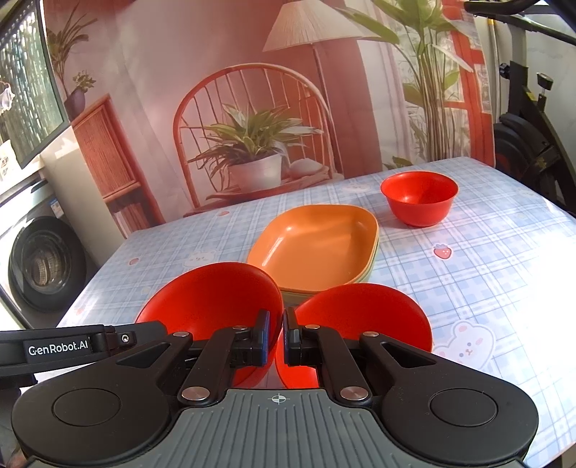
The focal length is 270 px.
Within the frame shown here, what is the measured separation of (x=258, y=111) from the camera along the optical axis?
0.594 meters

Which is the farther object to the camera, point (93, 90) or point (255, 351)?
point (93, 90)

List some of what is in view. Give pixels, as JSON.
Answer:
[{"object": "small red bowl", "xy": [419, 198]}]

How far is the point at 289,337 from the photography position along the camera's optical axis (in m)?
0.099

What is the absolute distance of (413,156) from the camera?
0.632 meters

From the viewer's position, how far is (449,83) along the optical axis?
490 millimetres

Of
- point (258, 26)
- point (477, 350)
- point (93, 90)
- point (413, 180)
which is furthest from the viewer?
point (93, 90)

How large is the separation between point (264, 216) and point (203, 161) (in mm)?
287

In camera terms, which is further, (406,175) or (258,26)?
(258,26)

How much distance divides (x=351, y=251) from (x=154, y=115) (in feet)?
2.010

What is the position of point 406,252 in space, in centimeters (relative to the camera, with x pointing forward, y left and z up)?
(31.1, -16.4, -0.2)

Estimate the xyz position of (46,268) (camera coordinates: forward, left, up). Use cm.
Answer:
(109.0, 127.8, -9.6)

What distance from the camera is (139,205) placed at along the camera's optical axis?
0.747 metres

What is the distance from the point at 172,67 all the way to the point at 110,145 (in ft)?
0.971

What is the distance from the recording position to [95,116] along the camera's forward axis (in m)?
0.582

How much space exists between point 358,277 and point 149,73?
692 mm

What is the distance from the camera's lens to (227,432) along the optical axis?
0.144ft

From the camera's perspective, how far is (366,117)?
591mm
